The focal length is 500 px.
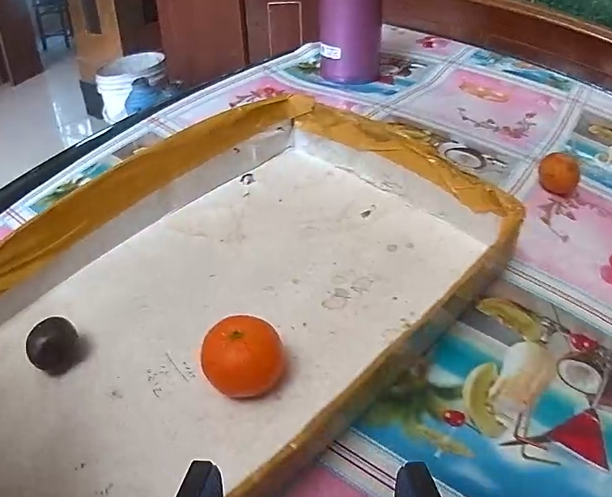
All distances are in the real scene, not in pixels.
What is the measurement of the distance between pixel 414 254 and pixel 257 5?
1.370 m

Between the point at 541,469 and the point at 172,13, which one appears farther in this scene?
the point at 172,13

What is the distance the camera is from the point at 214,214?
0.309 m

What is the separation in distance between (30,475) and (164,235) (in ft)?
0.531

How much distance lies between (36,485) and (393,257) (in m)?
0.214

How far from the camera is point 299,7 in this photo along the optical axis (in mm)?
1407

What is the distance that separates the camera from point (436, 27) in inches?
48.31

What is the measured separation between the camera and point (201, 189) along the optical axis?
0.320 m

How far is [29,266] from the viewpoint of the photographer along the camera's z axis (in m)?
0.247

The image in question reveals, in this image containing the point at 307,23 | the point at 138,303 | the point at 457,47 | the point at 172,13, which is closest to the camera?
the point at 138,303

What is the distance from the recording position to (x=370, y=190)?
32.1cm

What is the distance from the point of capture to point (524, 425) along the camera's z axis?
19.3 centimetres

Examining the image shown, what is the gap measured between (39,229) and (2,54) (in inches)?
148.77

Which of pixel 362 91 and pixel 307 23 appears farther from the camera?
pixel 307 23

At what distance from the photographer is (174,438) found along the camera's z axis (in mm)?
191

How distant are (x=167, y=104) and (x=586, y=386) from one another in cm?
40.9

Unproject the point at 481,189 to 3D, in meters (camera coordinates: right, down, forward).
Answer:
(0.098, -0.036, 0.268)

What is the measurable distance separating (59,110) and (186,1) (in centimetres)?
152.5

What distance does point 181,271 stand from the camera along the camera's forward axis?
270mm

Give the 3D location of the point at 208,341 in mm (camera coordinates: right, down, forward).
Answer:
(-40, 38, 201)

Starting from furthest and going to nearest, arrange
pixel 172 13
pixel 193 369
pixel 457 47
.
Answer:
pixel 172 13 → pixel 457 47 → pixel 193 369

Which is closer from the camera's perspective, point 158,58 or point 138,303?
point 138,303

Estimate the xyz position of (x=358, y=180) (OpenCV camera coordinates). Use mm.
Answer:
(34, -45, 329)
